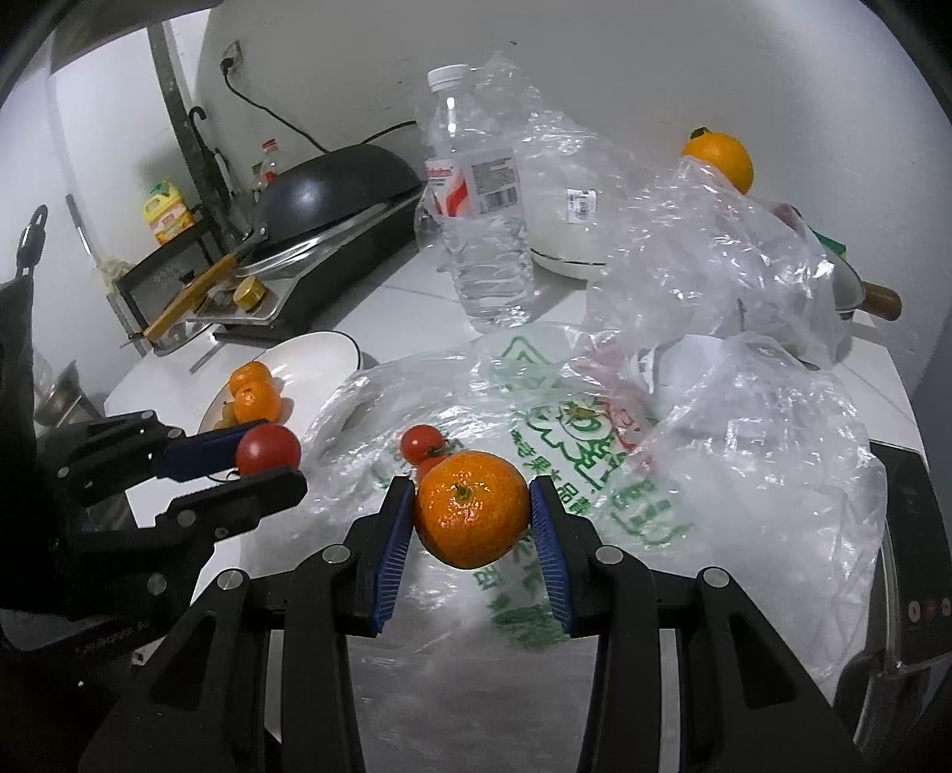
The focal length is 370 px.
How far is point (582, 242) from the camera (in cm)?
31.1
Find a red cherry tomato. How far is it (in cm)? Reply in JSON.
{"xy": [266, 446], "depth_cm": 12.2}
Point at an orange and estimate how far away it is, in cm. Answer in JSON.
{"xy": [470, 514], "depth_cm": 10.3}
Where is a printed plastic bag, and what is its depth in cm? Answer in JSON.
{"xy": [755, 476], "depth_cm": 13.8}
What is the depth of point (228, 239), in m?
0.93
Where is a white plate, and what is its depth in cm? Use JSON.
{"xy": [309, 366], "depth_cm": 33.7}
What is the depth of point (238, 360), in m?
0.43
